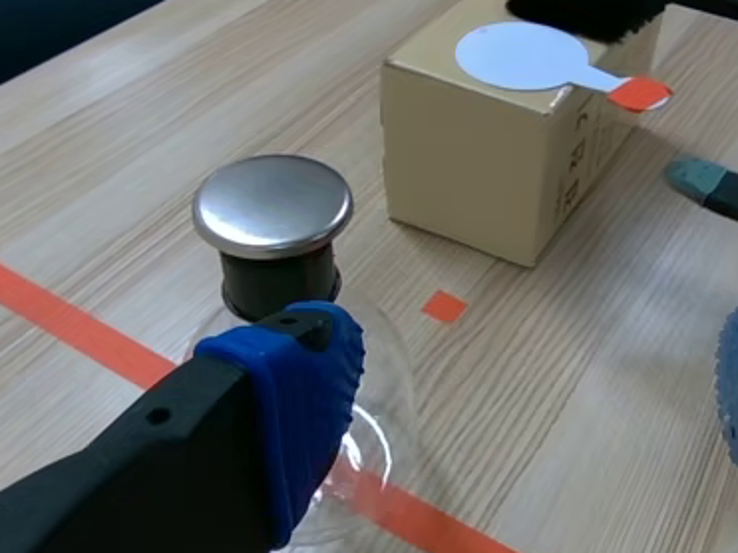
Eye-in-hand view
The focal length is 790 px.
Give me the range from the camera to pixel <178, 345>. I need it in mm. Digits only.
413
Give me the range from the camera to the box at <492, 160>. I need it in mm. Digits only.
404
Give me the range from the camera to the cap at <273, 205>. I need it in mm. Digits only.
249
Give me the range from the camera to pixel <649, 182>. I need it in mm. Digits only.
489
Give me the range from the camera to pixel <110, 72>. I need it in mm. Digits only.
607
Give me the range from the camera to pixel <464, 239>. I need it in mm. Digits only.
452
